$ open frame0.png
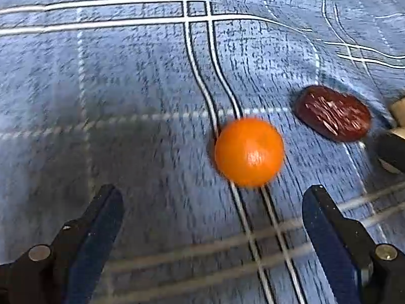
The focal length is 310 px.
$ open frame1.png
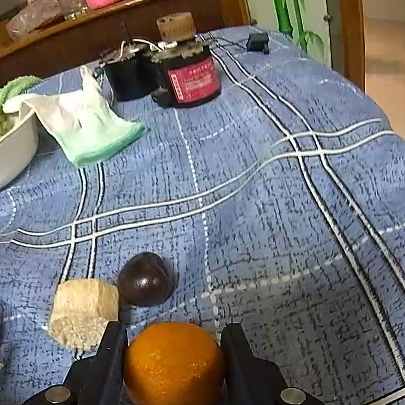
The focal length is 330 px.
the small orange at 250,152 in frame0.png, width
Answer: 3.4 centimeters
